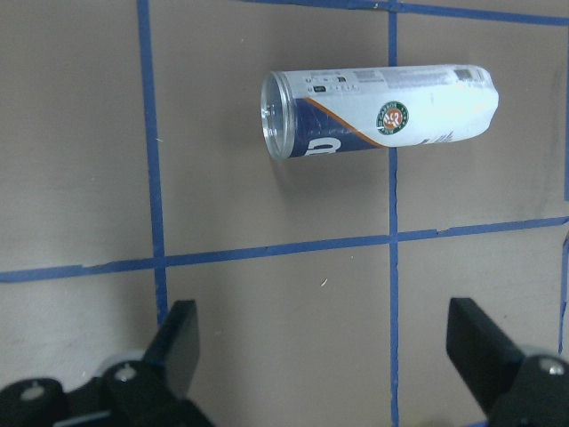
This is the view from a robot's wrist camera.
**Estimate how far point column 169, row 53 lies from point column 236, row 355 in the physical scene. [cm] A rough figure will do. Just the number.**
29

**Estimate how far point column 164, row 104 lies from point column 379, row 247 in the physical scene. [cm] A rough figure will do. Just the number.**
26

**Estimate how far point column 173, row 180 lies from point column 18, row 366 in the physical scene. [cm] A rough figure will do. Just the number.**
21

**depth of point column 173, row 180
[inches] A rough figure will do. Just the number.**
15

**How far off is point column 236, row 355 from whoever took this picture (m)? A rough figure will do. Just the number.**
0.41

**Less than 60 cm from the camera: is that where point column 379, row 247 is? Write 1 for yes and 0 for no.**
1

